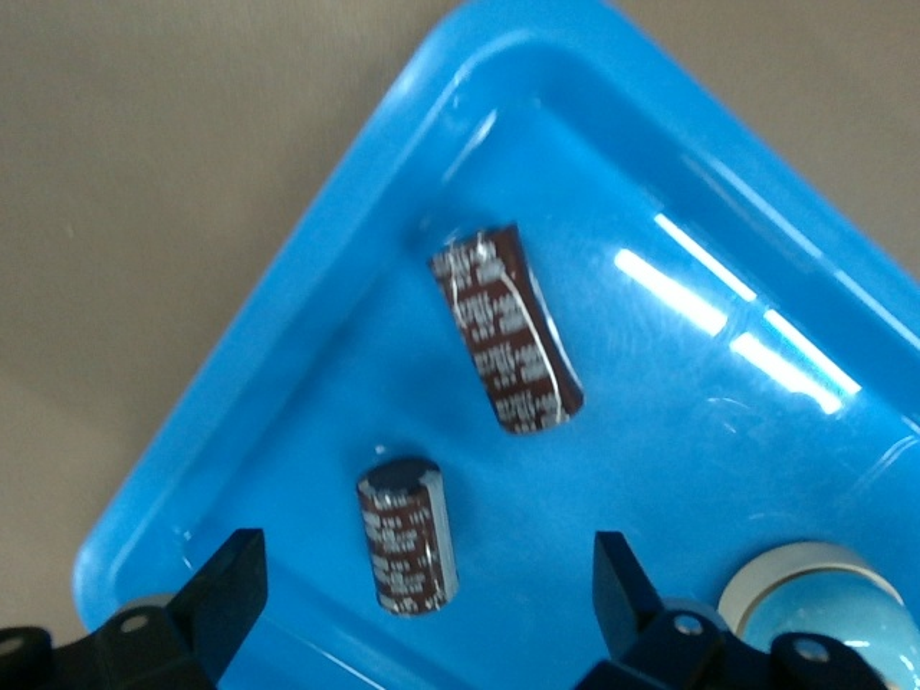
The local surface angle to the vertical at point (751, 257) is 20°.
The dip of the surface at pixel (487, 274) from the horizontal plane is 5°.
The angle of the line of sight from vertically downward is 14°.
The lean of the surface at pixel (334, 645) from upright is 76°.
